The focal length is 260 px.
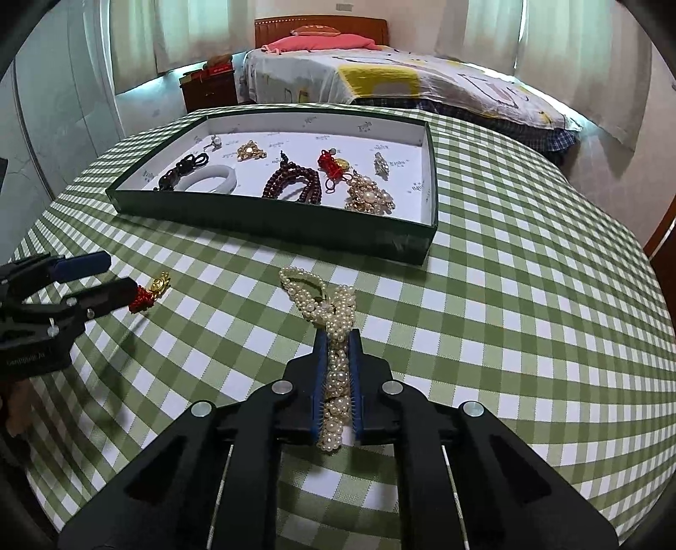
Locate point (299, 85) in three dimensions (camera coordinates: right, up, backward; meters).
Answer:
(-0.120, 0.579, -0.648)

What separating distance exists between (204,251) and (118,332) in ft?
0.301

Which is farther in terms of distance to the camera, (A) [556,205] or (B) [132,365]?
(A) [556,205]

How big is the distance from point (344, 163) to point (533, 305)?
0.686ft

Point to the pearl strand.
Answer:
(333, 312)

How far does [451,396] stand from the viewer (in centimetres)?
11.5

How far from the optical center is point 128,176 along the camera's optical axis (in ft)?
0.716

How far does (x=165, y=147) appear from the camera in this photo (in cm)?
26.3

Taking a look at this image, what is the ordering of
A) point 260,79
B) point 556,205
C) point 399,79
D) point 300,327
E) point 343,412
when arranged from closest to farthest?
point 343,412
point 300,327
point 556,205
point 399,79
point 260,79

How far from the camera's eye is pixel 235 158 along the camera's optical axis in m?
0.271

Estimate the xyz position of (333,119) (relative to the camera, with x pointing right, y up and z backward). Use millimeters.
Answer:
(-6, 195, -293)

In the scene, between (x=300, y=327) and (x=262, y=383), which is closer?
(x=262, y=383)

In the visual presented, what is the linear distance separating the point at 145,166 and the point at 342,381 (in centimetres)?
33.1

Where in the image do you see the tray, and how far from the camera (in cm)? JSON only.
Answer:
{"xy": [270, 220], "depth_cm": 16.9}

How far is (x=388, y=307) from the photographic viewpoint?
0.149 m

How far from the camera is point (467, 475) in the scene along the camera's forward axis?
4.5cm

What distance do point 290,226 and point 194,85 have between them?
7.297ft

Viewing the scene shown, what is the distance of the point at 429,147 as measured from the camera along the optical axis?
226mm

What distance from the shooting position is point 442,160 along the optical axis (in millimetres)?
273
